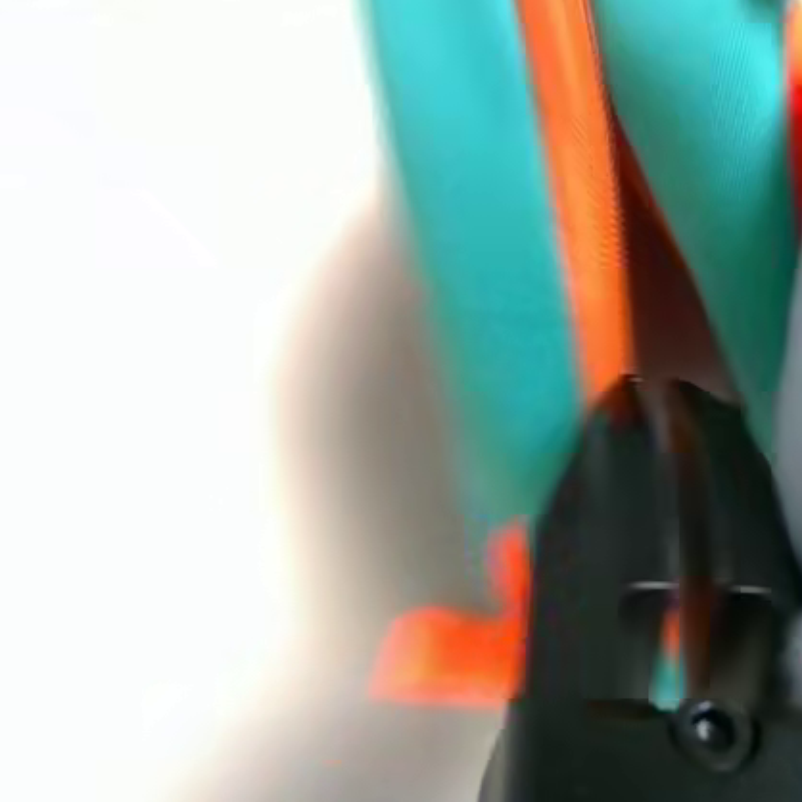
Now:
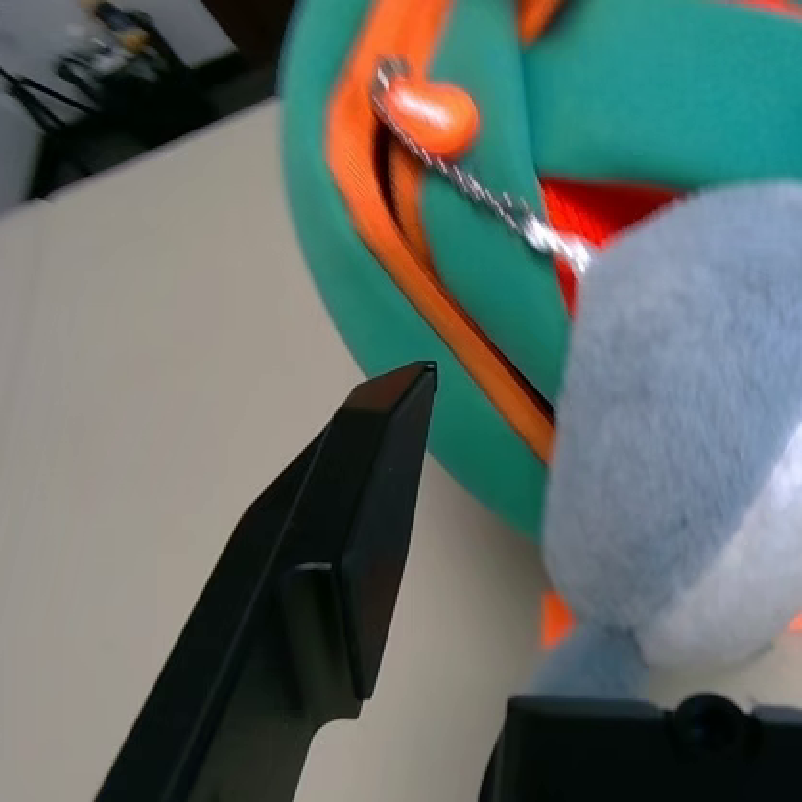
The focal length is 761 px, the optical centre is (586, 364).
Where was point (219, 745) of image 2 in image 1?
on the gripper
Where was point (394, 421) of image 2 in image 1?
on the gripper
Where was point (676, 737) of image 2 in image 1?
on the gripper
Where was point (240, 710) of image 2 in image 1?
on the gripper
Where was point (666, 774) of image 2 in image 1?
on the gripper
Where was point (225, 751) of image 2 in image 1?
on the gripper
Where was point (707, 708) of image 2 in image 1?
on the gripper
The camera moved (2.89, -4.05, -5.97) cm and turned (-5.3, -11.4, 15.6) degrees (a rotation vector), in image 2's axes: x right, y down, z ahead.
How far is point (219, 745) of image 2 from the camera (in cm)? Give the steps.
In image 1: it moves with the camera, so can't triangulate
Depth by eye ≈ 6.1 cm
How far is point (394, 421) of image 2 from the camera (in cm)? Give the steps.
In image 1: it moves with the camera, so can't triangulate
Depth by eye ≈ 10.1 cm
